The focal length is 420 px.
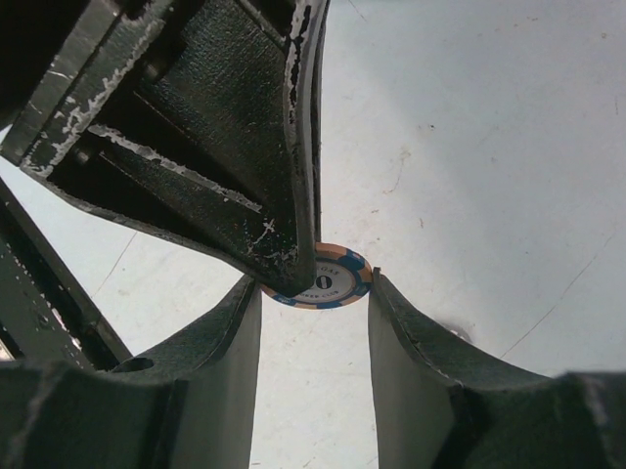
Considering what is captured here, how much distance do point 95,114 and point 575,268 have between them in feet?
1.15

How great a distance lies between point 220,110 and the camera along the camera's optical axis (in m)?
0.10

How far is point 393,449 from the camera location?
9.7cm

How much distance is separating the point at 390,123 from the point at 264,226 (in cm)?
24.4

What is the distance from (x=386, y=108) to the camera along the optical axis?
0.34 m

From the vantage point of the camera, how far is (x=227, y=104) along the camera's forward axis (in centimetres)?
9.5

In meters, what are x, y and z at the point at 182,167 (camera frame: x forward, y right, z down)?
(0.102, -0.031, -0.016)

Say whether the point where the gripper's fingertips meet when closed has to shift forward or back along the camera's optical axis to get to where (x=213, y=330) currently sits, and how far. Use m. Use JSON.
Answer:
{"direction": "back", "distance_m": 0.057}

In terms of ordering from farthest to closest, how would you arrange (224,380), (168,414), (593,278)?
1. (593,278)
2. (224,380)
3. (168,414)

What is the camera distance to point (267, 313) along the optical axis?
330 mm

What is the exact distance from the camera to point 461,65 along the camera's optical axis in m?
0.34

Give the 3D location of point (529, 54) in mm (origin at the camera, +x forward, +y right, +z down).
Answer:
(334, 174, -145)

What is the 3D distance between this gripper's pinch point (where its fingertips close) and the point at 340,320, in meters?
0.19

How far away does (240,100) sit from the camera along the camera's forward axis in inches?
3.72

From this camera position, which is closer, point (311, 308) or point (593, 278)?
point (311, 308)

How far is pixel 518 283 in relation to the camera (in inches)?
12.82

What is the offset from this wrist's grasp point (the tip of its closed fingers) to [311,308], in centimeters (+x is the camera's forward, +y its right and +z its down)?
(0.9, -0.2, 1.1)

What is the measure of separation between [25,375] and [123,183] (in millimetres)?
81

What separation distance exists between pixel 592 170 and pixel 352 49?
21.4cm

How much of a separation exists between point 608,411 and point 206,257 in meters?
0.32

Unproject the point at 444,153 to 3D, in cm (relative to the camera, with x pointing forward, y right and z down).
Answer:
(33.2, 10.4, -6.4)

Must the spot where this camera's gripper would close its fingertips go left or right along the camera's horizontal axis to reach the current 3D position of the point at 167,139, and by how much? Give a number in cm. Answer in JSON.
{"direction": "left", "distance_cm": 3.5}

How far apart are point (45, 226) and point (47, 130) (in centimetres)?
29.9

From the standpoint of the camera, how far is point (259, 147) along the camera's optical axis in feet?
0.33

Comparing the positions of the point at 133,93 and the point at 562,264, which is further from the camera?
the point at 562,264

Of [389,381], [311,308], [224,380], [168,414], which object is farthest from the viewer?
[311,308]
